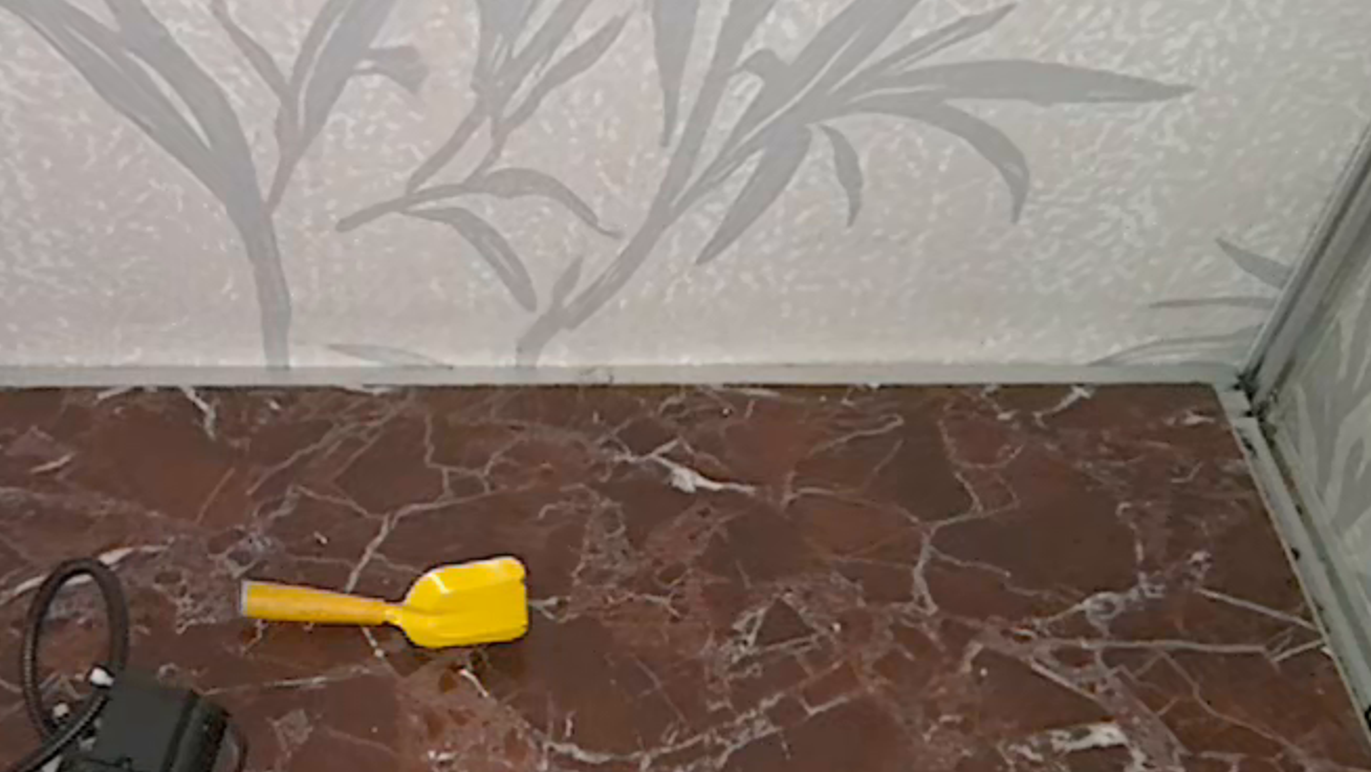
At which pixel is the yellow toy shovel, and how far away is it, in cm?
(466, 601), 110.2 cm
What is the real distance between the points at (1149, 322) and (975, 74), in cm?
30.8
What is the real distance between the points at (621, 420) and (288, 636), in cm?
32.2
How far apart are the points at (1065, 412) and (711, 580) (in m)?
0.34
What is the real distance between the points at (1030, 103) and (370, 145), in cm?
47.5
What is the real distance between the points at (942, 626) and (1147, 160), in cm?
38.1
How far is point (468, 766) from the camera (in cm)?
101.8
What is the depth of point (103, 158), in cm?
112.5
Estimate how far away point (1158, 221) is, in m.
1.18
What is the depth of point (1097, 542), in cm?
115.3
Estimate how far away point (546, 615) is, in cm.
109.0
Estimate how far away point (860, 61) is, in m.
1.07
